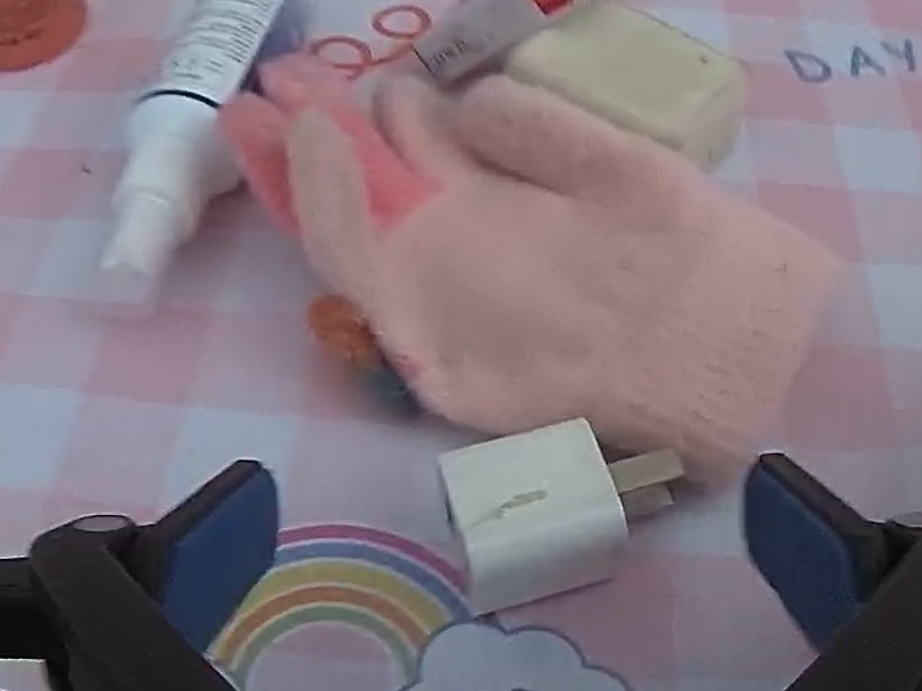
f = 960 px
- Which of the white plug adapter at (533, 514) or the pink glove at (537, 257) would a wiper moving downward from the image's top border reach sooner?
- the pink glove
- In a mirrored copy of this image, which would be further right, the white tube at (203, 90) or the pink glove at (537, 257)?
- the white tube
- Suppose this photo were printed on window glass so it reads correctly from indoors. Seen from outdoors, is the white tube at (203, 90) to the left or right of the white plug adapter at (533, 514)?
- right
